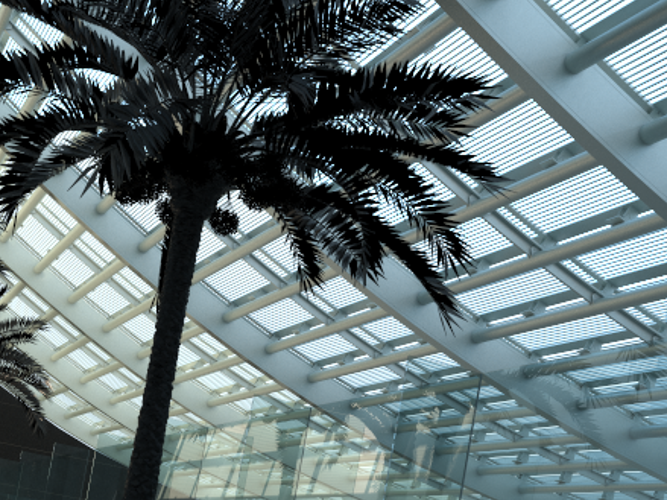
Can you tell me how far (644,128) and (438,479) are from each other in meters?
5.49

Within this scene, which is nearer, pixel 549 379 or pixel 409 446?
pixel 549 379

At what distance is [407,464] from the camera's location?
800 cm

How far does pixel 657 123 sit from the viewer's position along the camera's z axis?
12327 mm

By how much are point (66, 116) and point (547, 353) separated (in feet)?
33.0

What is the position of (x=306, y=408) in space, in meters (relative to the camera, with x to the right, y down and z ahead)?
(-0.22, 1.29, 10.85)

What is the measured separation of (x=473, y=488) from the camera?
7.98 metres

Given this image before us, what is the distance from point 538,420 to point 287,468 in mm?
3616

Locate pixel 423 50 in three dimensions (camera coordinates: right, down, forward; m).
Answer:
(0.85, -1.87, 13.52)

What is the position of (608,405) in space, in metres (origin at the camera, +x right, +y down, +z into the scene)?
(1.42, 0.80, 6.93)

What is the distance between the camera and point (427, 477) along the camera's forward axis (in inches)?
316

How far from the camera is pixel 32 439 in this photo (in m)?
40.3

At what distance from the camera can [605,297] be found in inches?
617

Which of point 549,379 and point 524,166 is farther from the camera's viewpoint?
point 524,166

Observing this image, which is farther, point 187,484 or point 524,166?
point 524,166

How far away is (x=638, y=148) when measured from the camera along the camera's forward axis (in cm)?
1254

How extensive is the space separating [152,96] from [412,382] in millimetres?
3157

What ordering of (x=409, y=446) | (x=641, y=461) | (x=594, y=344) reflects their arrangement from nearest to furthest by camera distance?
1. (x=641, y=461)
2. (x=409, y=446)
3. (x=594, y=344)

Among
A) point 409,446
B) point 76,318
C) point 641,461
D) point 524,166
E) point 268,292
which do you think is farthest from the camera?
point 76,318

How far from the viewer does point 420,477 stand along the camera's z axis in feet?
26.3

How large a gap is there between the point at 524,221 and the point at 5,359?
16823 millimetres

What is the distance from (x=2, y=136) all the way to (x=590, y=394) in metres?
6.44

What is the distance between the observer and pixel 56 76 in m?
11.1
